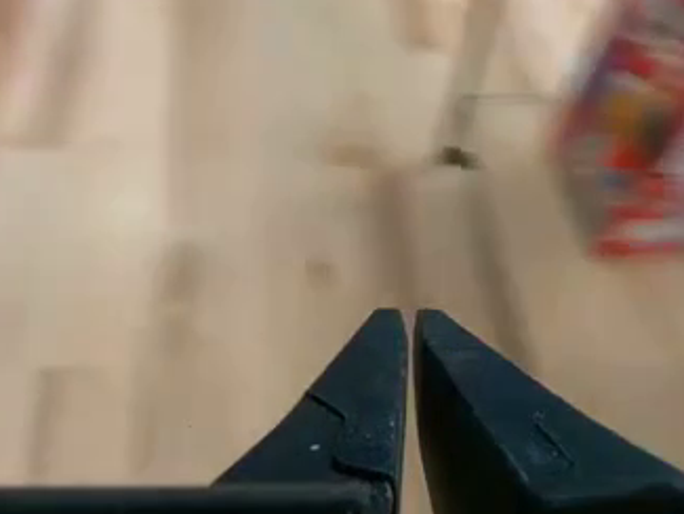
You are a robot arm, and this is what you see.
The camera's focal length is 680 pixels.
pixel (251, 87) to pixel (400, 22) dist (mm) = 118
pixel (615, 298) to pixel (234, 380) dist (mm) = 170
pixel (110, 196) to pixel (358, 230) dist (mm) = 130
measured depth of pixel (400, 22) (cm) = 45.3
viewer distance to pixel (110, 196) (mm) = 356
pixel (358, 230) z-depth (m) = 0.357
